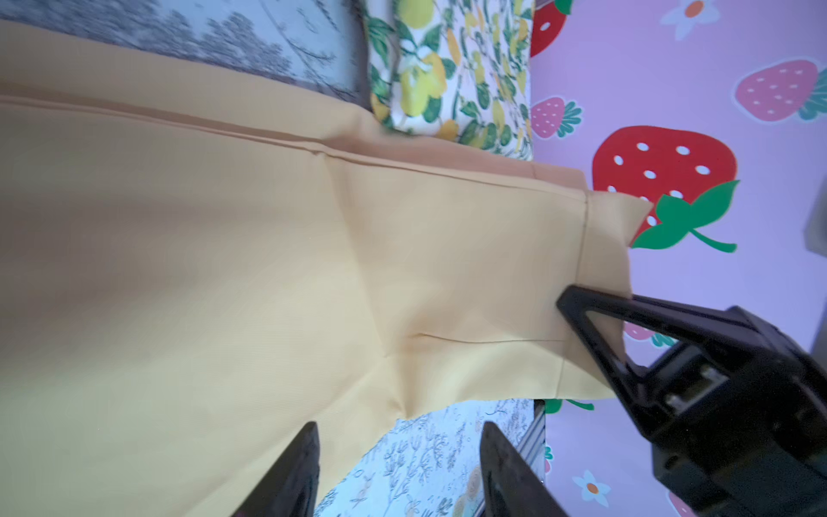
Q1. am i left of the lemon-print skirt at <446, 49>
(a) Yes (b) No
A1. a

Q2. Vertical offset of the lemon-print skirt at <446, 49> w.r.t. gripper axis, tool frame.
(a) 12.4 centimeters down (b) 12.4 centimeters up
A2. b

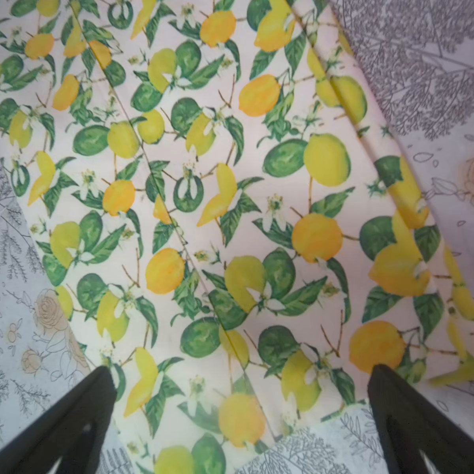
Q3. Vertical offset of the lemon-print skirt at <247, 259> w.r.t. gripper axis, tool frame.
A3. 1.1 centimeters up

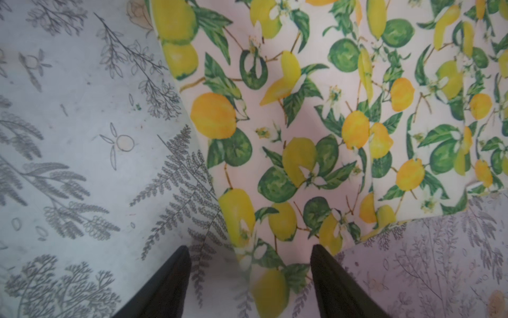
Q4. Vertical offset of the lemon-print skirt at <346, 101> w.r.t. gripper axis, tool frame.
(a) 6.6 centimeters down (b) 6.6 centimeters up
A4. b

